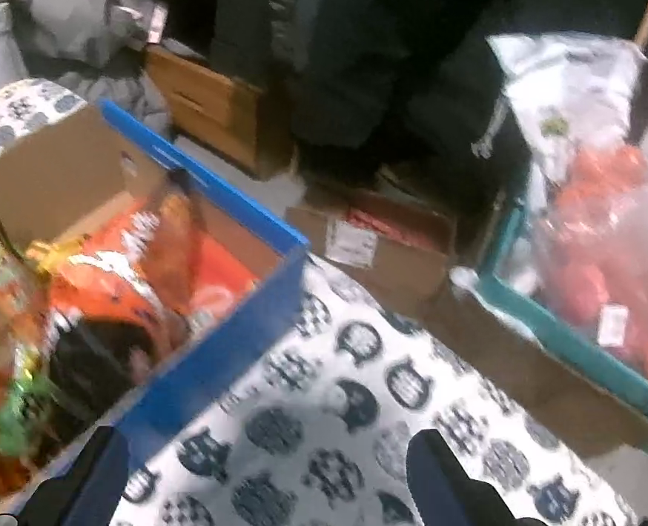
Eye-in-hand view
From the look of it, point (189, 273) is 11.4 inches from the camera.
The distance from the camera to point (626, 418) exceeds that to point (35, 281) by 7.5 inches.
In this image, the depth of point (471, 396) is roughly 12.5 inches.
From the lens, point (111, 238) is about 9.0 inches away.
Seen from the camera, point (347, 203) lies further off than point (242, 493) by about 21.1 inches.
Straight-line distance, point (242, 493) to point (111, 238): 6.8 inches.
